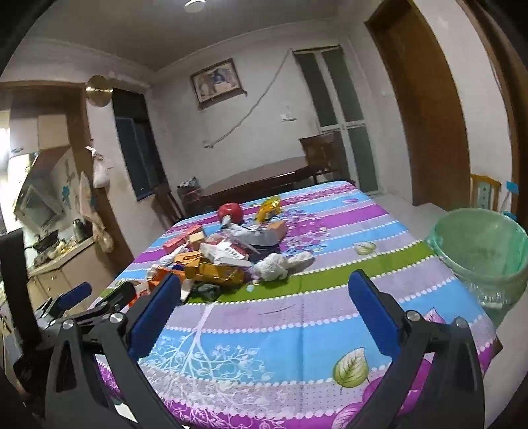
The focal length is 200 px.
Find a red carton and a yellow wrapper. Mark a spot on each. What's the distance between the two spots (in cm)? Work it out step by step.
Red carton: pixel (180, 239), depth ≈ 56.4 cm
Yellow wrapper: pixel (270, 207), depth ≈ 59.1 cm
Gap across the image ≈ 28.2 cm
Depth gap = 59.1 − 56.4 = 2.7 cm
Straight-line distance = √(gap across the image² + depth gap²) = √(28.2² + 2.7²) = 28.3 cm
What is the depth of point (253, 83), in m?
2.047
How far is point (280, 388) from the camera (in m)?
0.140
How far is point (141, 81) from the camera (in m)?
1.772
